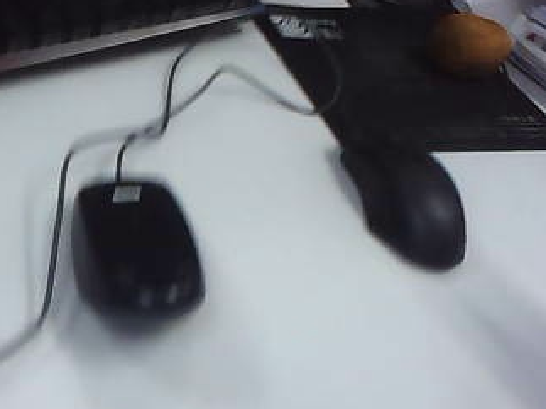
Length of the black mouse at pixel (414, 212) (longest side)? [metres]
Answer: about 0.085 metres
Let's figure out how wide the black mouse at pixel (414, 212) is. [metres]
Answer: about 0.059 metres
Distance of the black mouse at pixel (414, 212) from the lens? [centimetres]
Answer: about 47.1 centimetres
